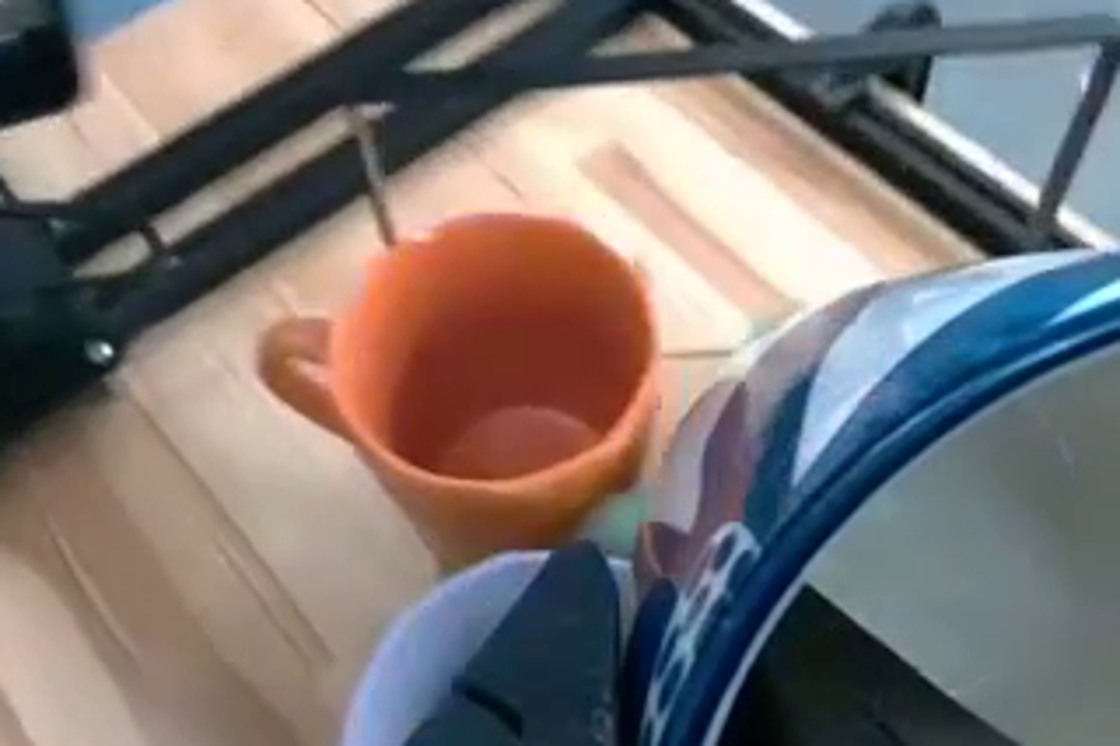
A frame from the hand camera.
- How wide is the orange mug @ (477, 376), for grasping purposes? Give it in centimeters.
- 9.3cm
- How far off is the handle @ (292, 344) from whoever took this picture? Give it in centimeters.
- 32.0cm
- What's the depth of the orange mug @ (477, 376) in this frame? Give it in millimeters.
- 361mm
